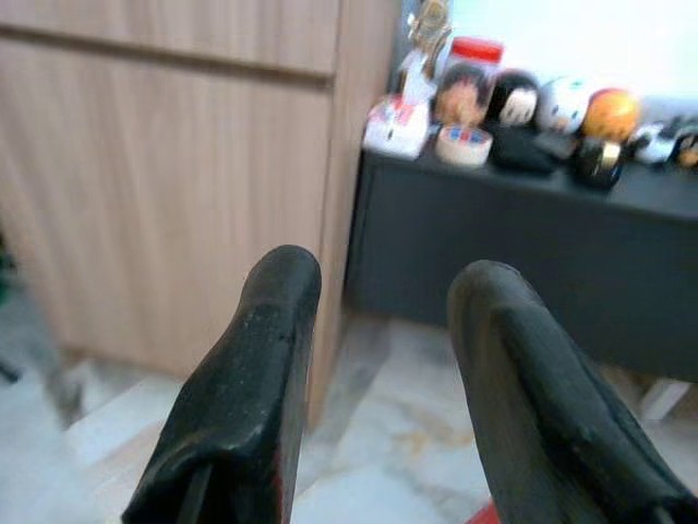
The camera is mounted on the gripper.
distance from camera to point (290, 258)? Approx. 10.1 cm.
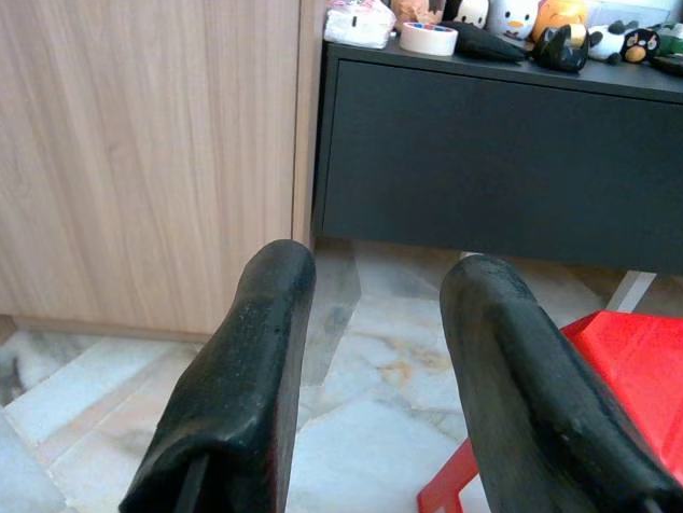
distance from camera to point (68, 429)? Approx. 71.8 cm.
